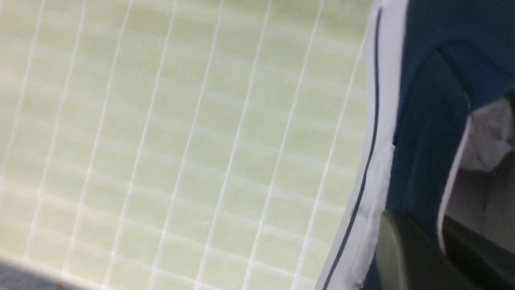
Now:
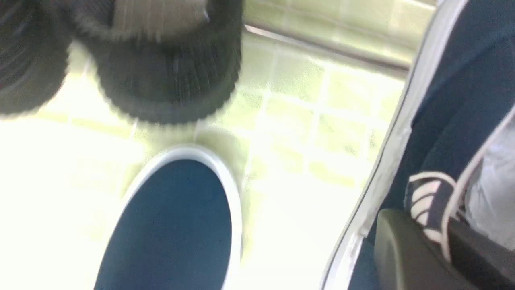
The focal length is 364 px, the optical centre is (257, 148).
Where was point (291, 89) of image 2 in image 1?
out of view
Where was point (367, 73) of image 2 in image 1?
out of view
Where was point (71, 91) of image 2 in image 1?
out of view
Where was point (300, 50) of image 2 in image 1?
out of view
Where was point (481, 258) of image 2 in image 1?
on the gripper
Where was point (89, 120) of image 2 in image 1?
out of view
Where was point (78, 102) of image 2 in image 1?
out of view
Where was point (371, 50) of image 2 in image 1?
out of view
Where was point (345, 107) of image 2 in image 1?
out of view
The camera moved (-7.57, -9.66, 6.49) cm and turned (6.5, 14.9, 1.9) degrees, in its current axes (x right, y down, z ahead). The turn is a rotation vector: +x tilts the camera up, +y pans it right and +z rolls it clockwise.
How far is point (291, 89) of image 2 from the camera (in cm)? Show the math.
In image 1: out of view, so can't triangulate
Depth by eye: about 31.5 cm
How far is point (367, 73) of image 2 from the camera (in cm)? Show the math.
In image 1: out of view, so can't triangulate
Depth by eye: about 32.4 cm
